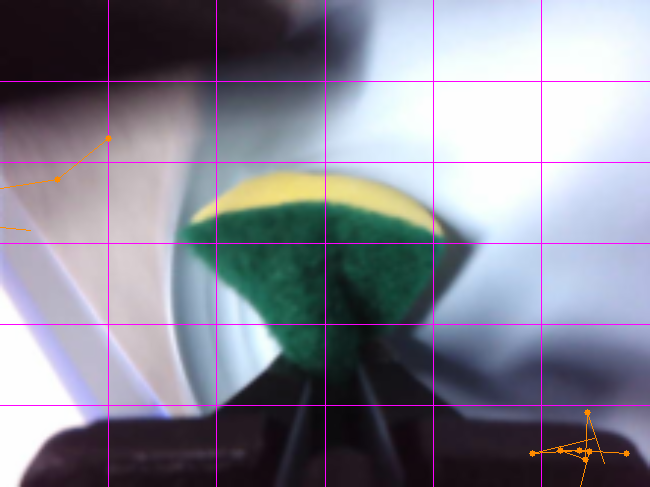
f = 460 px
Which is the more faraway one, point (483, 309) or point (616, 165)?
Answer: Point (483, 309)
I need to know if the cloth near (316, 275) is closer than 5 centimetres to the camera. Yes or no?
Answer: No
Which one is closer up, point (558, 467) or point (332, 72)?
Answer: Point (558, 467)
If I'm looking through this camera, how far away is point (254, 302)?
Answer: 10.1 centimetres
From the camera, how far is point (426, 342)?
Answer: 12.9 centimetres
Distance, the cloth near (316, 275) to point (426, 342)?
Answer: 4.8 centimetres
